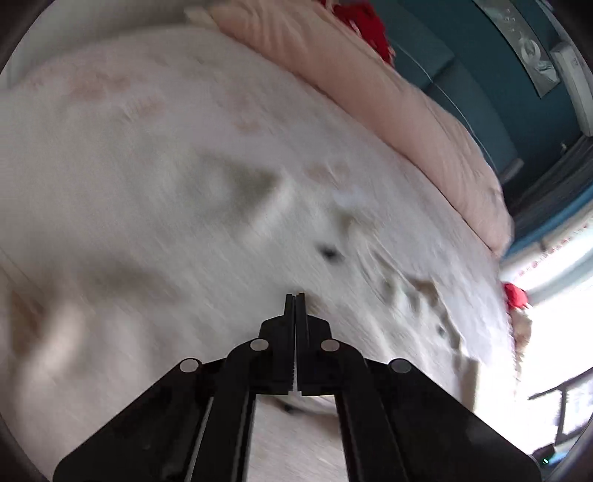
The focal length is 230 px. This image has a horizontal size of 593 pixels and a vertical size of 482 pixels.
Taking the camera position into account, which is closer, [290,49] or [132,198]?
[132,198]

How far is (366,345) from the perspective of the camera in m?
0.186

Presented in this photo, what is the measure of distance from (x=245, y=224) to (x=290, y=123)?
0.208 meters

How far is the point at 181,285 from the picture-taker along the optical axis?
0.131 metres

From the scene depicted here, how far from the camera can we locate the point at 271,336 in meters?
0.088

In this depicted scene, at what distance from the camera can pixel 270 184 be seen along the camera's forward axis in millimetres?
216

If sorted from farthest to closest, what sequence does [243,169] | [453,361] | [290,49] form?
[290,49] > [453,361] > [243,169]

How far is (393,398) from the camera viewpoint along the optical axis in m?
0.054

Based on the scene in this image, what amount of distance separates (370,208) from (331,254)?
13.3 cm

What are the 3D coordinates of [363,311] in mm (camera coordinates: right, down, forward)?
(65, 64, 204)

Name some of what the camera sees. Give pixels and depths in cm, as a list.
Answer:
- cardigan (222, 229): 16.7 cm

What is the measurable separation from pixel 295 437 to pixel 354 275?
0.156 meters

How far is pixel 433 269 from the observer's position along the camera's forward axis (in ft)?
1.144

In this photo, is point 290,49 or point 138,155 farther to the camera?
point 290,49

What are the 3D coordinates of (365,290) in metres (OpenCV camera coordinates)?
(0.072, 0.047, 0.220)

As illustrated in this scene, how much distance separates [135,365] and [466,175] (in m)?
0.981

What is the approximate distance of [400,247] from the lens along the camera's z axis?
1.015 ft

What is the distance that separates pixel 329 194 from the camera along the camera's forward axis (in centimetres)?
26.6
